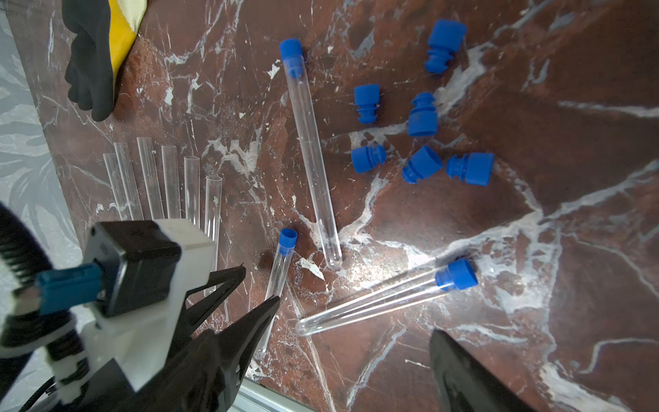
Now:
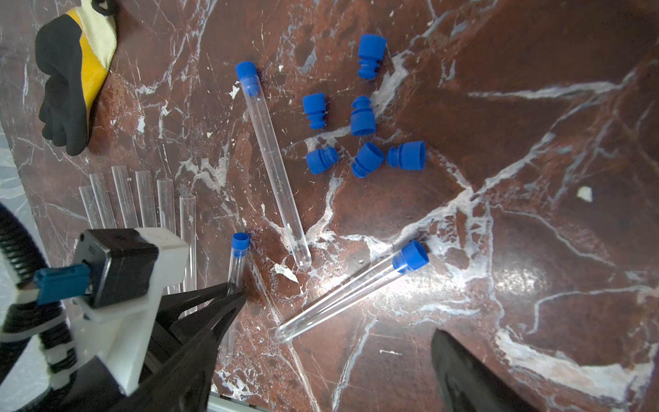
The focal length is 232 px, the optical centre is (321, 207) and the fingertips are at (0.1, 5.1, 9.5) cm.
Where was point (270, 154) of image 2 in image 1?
[308, 144]
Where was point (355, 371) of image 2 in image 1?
[375, 375]
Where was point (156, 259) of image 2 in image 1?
[178, 260]
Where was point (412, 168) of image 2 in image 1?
[476, 182]
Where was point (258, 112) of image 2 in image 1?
[299, 97]
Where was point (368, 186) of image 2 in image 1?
[417, 193]
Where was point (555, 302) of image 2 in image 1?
[622, 347]
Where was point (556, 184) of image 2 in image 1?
[652, 220]
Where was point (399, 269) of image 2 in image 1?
[443, 286]
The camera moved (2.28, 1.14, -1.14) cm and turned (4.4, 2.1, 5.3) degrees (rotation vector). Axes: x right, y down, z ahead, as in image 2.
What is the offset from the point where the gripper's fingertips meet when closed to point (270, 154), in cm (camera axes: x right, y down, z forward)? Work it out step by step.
Match in image 1: (308, 144)
Lens distortion: small
Corrected for the turn = (308, 144) rotated by (-4.4, -2.1, -5.3) degrees = (295, 164)
Disparity in x = 295 - 270 = 25 px
Pixels from centre = 295 - 321 = -26 px
Depth = (focal length * move right - pixels from centre * move ahead) / disparity = (232 * 2.28 - (-26) * (-1.14)) / 25 = (528.96 - 29.64) / 25 = 499.32 / 25 = 20.0 cm
Right of the camera ~ -4.4 cm
Down from the camera ~ -4.2 cm
From the fingertips = (right, down, depth) - fingertips = (-4.4, -4.2, 20.0) - (0.1, 5.1, 9.5) = (-4.5, -9.3, 10.5) cm
Is that point where the fingertips would close? no
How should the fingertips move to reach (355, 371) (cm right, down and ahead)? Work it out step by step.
Match in image 1: (375, 375)
Lens distortion: small
Corrected for the turn = (375, 375) rotated by (-4.4, -2.1, -5.3) degrees = (386, 396)
Disparity in x = 386 - 355 = 31 px
Pixels from centre = 386 - 321 = 65 px
Depth = (focal length * move right - pixels from centre * move ahead) / disparity = (232 * 2.28 - 65 * (-1.14)) / 31 = (528.96 - (-74.1)) / 31 = 603.06 / 31 = 19.5 cm
Right of the camera ~ 2.8 cm
Down from the camera ~ 12.9 cm
From the fingertips = (right, down, depth) - fingertips = (2.8, 12.9, 19.5) - (0.1, 5.1, 9.5) = (2.7, 7.8, 10.0) cm
Is that point where the fingertips would close? no
